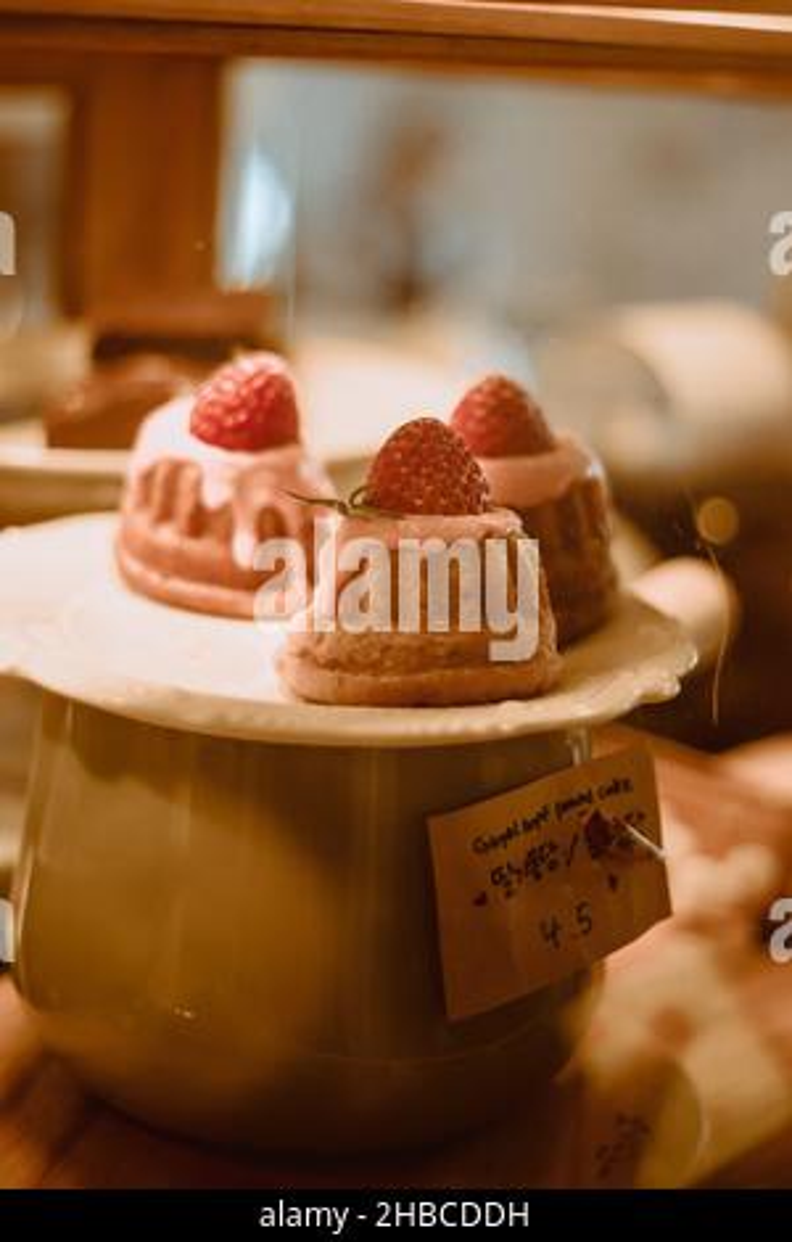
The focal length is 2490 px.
How far into the scene is the whole strawberry located at (426, 471), counting from the camera? Answer: 64.4cm
how far apart the strawberry cake located at (407, 590) and point (326, 897) Answer: 8.2cm
how far away is the handwritten price tag from the camera in this shot Answer: 65.8cm
how far away is the handwritten price tag located at (547, 878) from the whole strawberry located at (426, 471) Answer: 11.3cm
